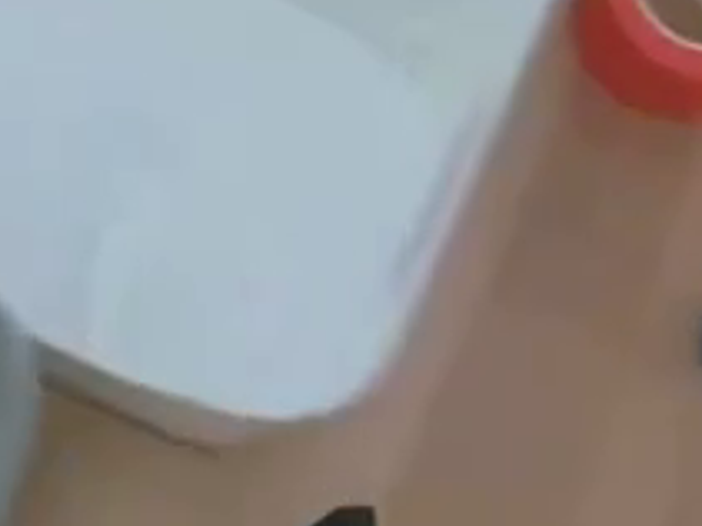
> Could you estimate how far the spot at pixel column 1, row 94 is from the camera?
Approx. 11.5 in.
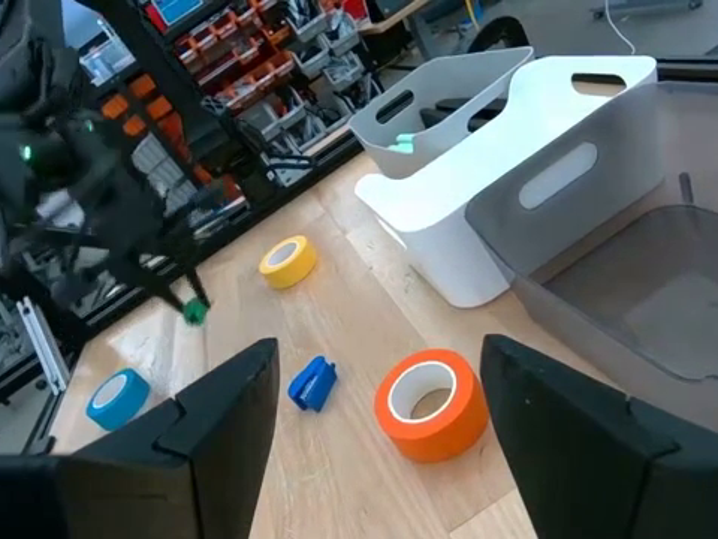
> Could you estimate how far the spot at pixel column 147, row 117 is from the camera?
Approx. 101.2 in.
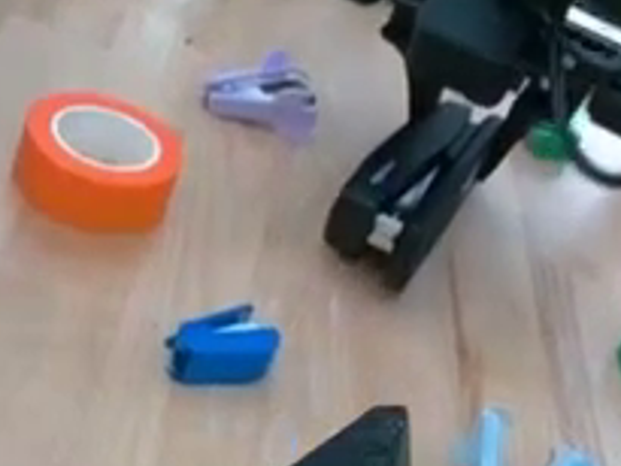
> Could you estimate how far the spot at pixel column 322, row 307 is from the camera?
Approx. 16.6 in.
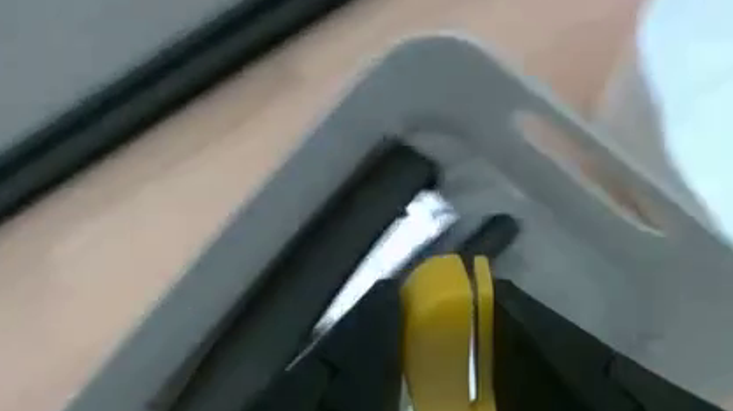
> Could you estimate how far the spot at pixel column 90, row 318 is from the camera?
Approx. 9.7 in.
